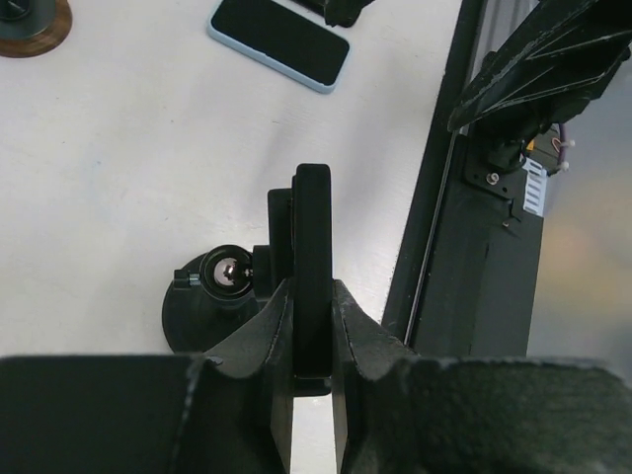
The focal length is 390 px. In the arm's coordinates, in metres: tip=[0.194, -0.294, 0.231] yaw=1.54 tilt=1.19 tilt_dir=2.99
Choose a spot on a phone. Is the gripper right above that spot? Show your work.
Phone: at (267, 32)
Going straight down, the gripper lands at: (313, 287)
Gap right in the image ~ 0.000 m
Gap up in the image ~ 0.312 m
Image right, in the arm's axes = (cos(yaw), sin(yaw)) = (cos(1.54), sin(1.54)) = (0.031, 1.000)
Image up, in the arm's axes = (-sin(yaw), cos(yaw)) = (-1.000, 0.031)
Move = gap right * image right + gap up * image up = 0.000 * (0.031, 1.000) + 0.312 * (-1.000, 0.031) = (-0.312, 0.010) m
Target = tip + move = (0.194, -0.294) + (-0.312, 0.010) = (-0.118, -0.284) m
Length of the move = sqrt((-0.312)**2 + 0.010**2) = 0.312 m
Lined up (within 0.02 m)? 0.312 >= 0.02, so no
